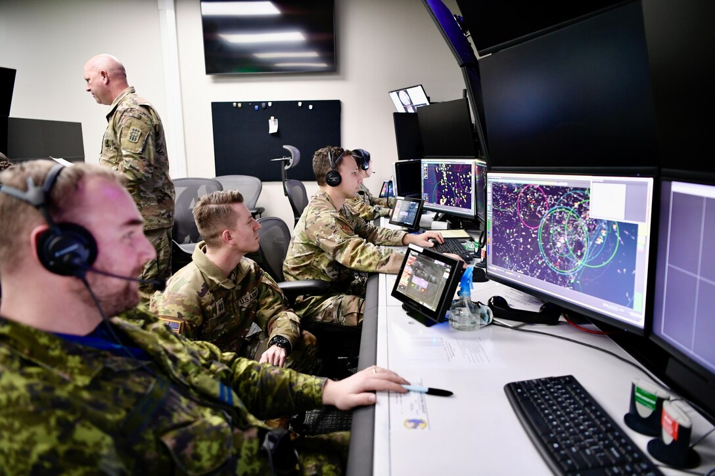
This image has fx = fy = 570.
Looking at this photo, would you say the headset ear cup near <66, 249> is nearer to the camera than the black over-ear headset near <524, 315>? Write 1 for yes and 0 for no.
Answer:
1
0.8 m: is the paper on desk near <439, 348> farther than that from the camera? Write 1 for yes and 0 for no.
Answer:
1
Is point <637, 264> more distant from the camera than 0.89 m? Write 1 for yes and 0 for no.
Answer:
1
